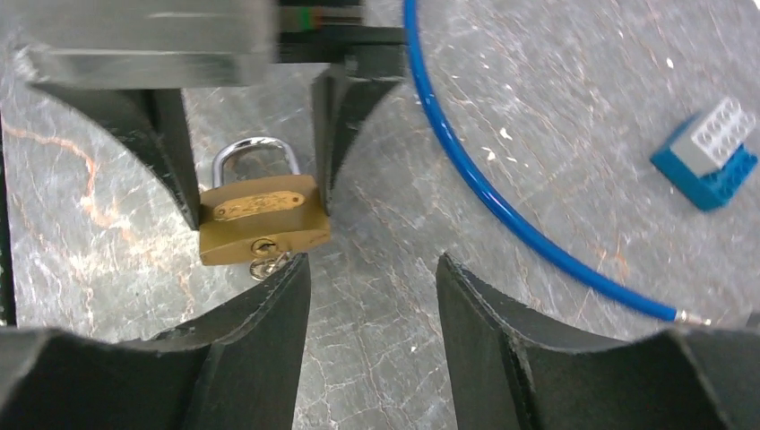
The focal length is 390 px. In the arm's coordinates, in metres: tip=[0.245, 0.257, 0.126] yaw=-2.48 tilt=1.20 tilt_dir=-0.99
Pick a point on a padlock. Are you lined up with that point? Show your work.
Padlock: at (264, 221)
Where the gripper would land, going straight down: (342, 292)
Offset right in the picture: about -0.048 m
Offset up in the picture: about 0.030 m
Picture right, in the arm's axes = (cos(yaw), sin(yaw)) = (cos(-2.48), sin(-2.48)) = (-0.789, -0.614)
Picture up, in the arm's axes = (-sin(yaw), cos(yaw)) = (0.614, -0.789)
Move = offset right * picture right + offset up * picture up = -0.048 * (-0.789, -0.614) + 0.030 * (0.614, -0.789) = (0.056, 0.006) m
Target = tip + move = (0.245, 0.257) + (0.056, 0.006) = (0.301, 0.263) m
Distance to move = sqrt(0.056^2 + 0.006^2) = 0.056 m
Lined up (within 0.02 m)? 0.056 >= 0.02, so no
